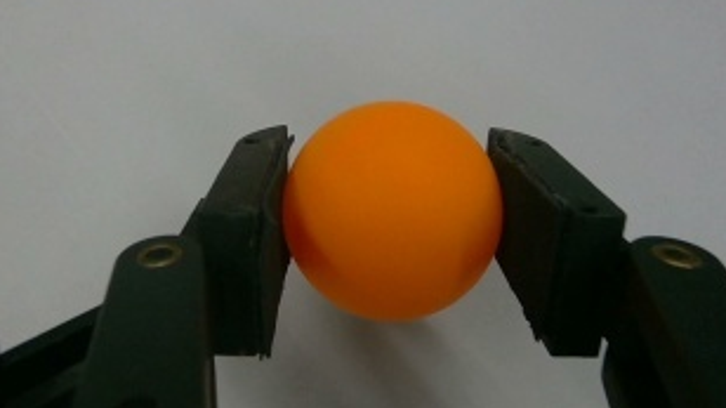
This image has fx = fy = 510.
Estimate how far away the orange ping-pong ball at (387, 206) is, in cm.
7.6
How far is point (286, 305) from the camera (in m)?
0.130
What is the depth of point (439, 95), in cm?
16.6
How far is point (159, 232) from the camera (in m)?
0.136
